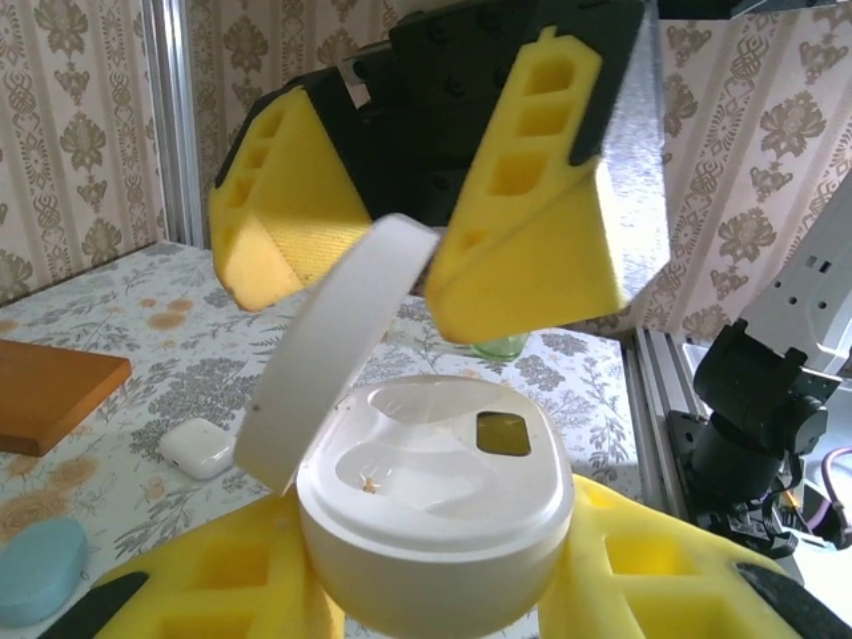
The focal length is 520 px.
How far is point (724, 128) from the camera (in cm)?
61.1
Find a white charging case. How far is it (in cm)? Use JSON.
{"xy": [435, 485], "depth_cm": 6.9}
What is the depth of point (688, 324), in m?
0.718
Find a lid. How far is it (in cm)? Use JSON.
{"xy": [329, 340], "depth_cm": 6.8}
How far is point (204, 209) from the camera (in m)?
0.849
